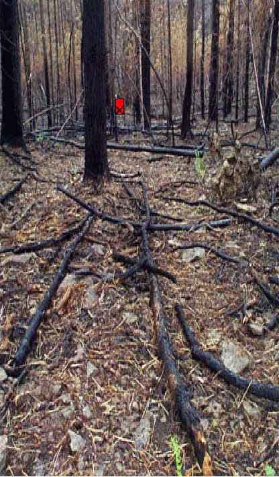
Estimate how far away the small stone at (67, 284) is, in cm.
280.1
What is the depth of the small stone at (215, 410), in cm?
199.6
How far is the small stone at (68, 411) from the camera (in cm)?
196.0
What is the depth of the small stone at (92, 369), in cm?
218.8
